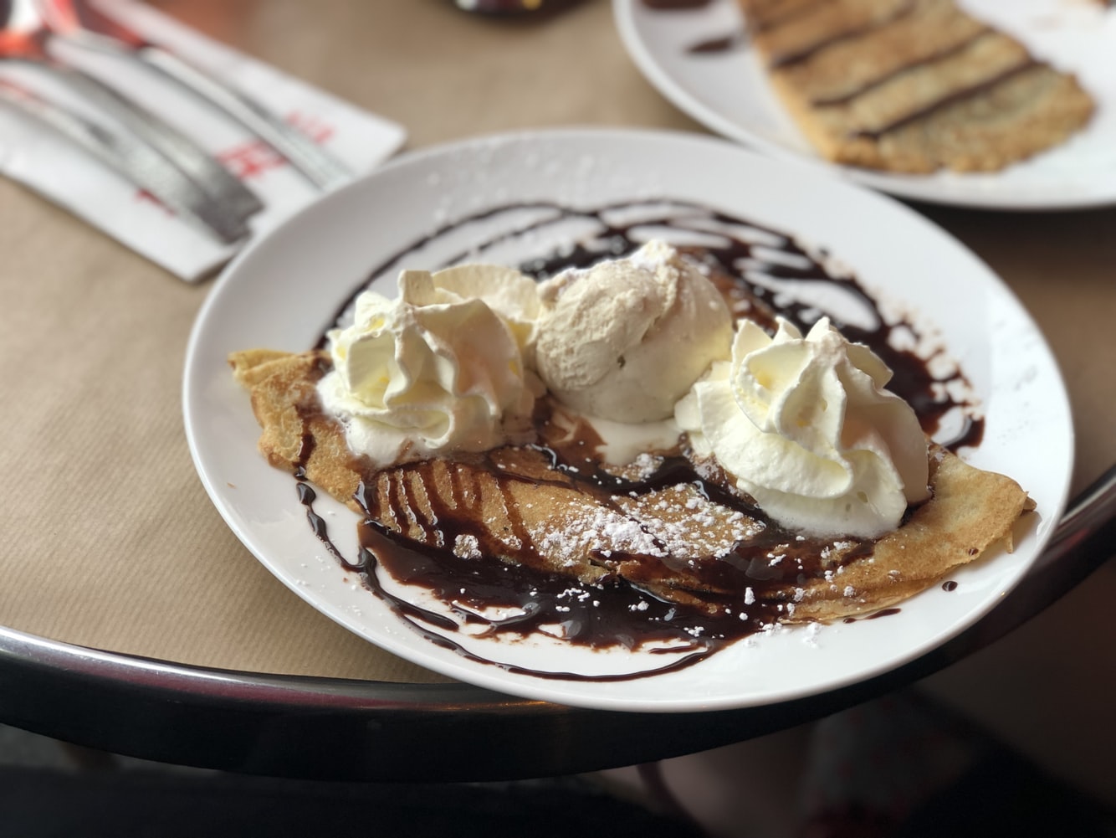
From this vantage point, how far off is the folded pancake at (x=627, y=511) in centimetres? From the viewpoint of this photo, the folded pancake at (x=627, y=511) is 38.4 cm away.
